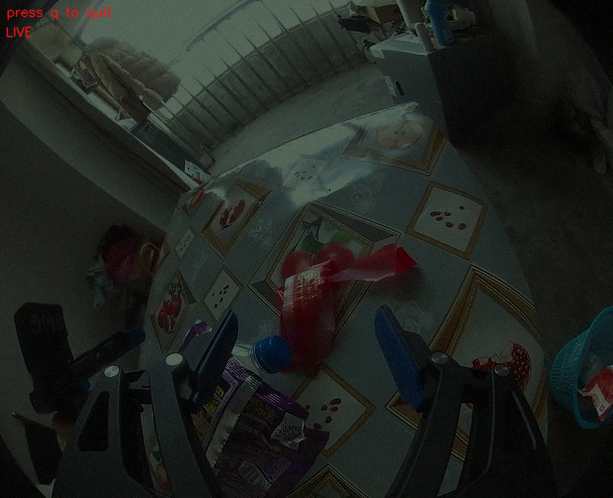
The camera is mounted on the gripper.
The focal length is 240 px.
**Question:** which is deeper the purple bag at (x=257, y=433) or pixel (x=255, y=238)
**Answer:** Pixel (x=255, y=238), I'd say.

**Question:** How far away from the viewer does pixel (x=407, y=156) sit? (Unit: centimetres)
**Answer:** The depth is 24.7 cm.

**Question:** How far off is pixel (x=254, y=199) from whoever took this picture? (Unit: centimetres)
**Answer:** I'd estimate 37.2 cm.

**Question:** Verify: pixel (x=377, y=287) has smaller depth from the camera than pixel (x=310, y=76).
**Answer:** yes

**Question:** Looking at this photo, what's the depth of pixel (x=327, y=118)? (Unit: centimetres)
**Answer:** Looks like 131.4 cm.

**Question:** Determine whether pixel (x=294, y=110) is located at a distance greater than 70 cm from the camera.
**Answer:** yes

